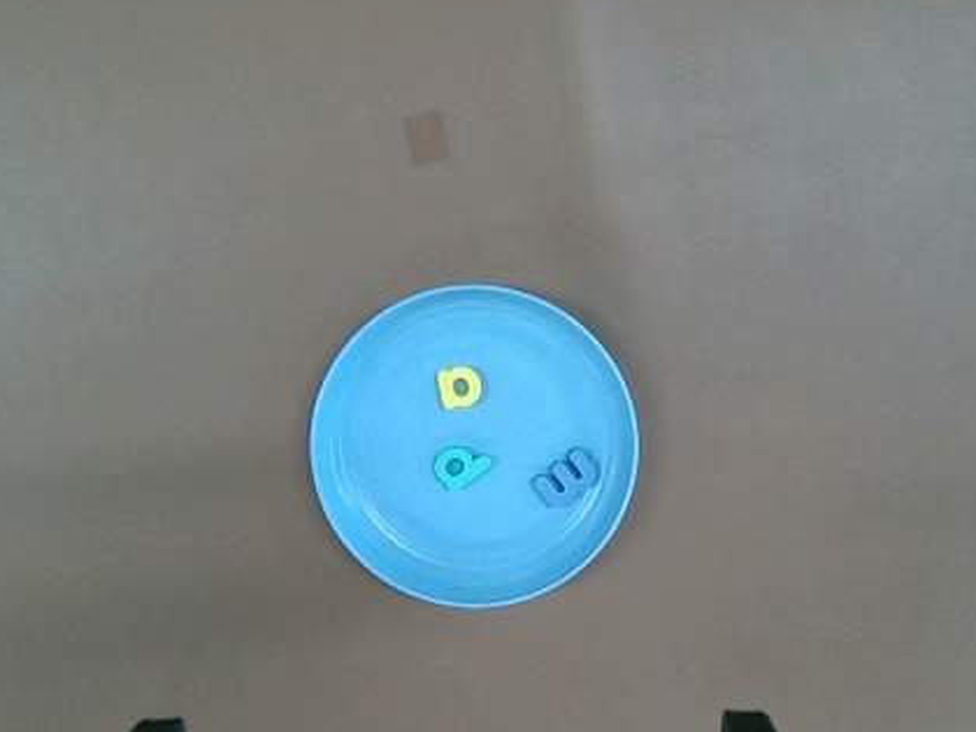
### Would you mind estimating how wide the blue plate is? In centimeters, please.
19.7

